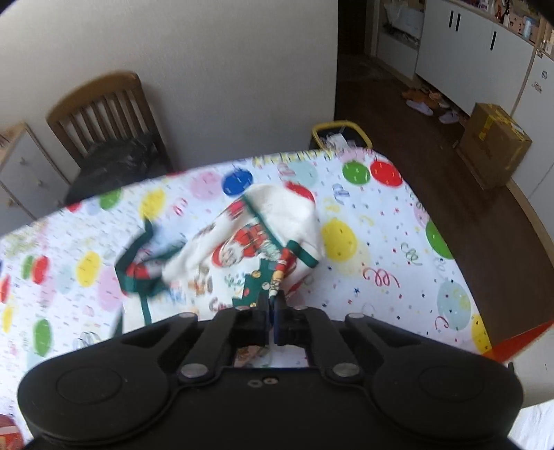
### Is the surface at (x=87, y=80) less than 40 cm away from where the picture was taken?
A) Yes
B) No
B) No

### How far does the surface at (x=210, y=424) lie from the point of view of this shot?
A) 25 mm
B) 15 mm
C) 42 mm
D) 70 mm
C) 42 mm

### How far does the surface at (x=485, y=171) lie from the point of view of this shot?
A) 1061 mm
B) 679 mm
A) 1061 mm

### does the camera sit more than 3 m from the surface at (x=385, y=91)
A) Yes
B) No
B) No

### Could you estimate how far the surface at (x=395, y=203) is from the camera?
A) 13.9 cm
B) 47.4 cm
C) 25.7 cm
C) 25.7 cm

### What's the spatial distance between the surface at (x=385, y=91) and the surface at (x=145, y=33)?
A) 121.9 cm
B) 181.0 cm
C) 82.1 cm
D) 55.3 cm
B) 181.0 cm

